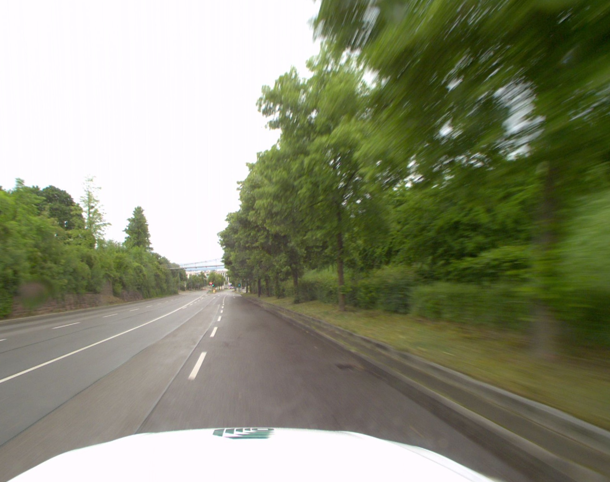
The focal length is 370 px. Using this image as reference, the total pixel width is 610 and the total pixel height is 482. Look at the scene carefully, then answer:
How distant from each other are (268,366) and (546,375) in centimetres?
416

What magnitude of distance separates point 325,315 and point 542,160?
406 inches

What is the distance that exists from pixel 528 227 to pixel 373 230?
5309mm

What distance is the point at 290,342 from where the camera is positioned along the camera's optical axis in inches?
406

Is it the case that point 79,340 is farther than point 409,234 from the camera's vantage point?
No

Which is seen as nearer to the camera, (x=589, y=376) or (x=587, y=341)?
(x=589, y=376)

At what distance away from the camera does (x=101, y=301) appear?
3006 cm

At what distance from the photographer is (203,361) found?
24.2 ft

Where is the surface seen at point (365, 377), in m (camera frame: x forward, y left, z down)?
(6.40, -0.97, 2.29)

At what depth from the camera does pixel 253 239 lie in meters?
22.7

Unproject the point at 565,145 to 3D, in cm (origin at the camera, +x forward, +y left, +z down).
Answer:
(439, -250, -90)

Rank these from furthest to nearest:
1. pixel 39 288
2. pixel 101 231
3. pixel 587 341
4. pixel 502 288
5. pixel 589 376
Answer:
1. pixel 101 231
2. pixel 39 288
3. pixel 502 288
4. pixel 587 341
5. pixel 589 376

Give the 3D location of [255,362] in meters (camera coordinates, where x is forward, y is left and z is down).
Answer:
(7.37, 1.03, 2.44)

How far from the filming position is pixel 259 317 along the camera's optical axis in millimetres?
18961

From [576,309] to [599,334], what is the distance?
1.36 ft

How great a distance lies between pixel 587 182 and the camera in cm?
621

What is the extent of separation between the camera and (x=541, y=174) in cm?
569

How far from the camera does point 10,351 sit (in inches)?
320

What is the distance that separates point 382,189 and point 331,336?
13.2 feet

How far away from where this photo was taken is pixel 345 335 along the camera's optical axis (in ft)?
33.7

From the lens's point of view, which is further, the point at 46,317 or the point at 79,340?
the point at 46,317

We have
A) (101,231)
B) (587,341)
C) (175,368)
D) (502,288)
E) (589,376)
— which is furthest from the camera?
(101,231)

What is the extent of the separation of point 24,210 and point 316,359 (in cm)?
2393
